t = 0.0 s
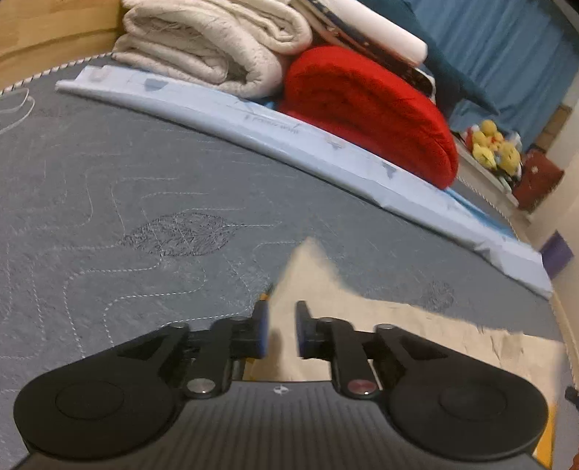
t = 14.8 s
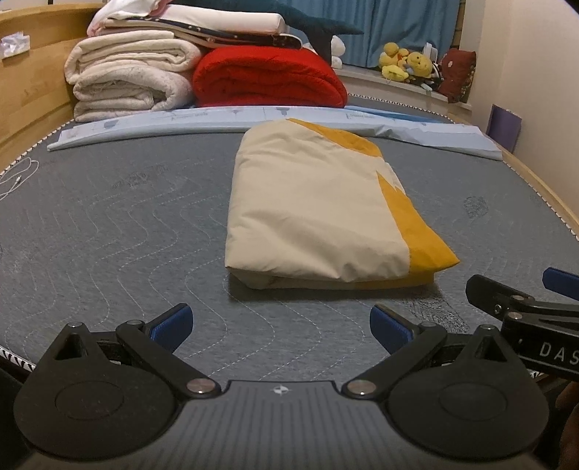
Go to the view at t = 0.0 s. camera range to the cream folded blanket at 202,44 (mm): 582
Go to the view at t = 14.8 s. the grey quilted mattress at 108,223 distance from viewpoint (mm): 425
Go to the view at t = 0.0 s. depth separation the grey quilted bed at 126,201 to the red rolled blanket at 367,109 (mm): 329
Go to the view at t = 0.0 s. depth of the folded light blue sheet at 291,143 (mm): 567
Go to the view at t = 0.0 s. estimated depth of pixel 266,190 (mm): 451
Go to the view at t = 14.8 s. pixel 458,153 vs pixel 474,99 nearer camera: pixel 458,153
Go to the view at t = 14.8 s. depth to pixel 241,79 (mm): 868
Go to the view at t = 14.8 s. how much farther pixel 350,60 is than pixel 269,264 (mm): 1482
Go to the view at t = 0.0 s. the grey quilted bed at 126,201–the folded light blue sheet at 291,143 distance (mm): 369
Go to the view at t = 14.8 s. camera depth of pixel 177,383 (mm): 60
